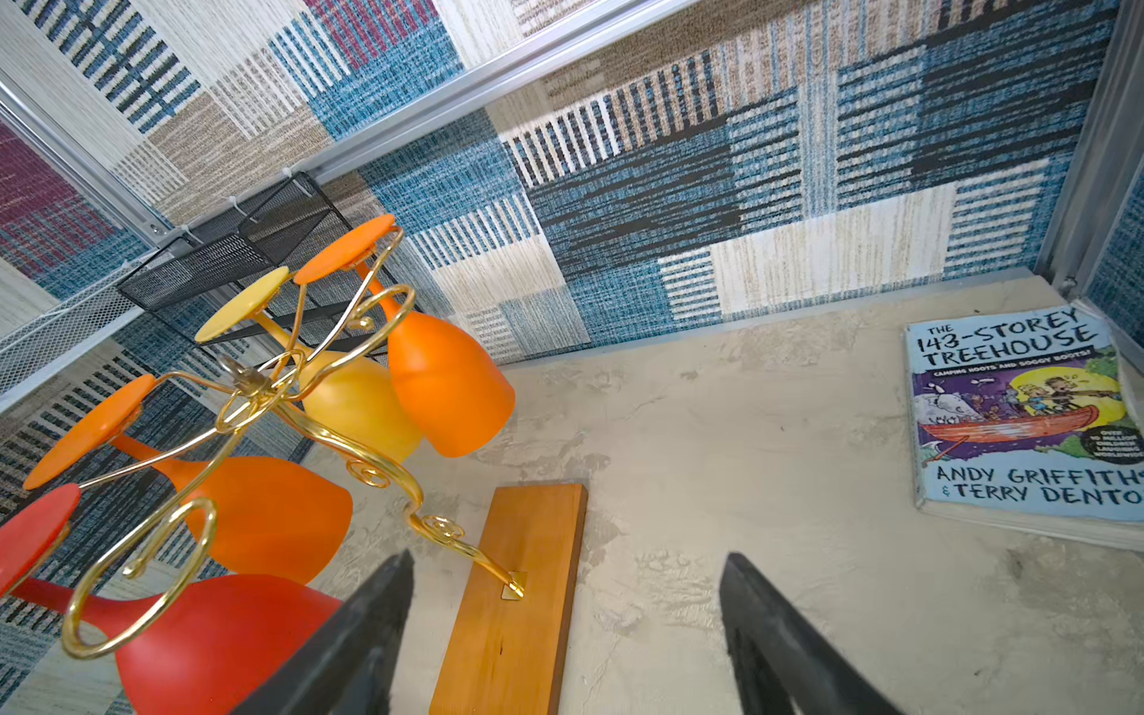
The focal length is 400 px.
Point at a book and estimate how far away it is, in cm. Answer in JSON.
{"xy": [1031, 445], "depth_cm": 31.3}
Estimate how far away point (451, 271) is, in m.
0.649
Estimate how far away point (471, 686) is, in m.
0.369
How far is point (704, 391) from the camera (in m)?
0.505
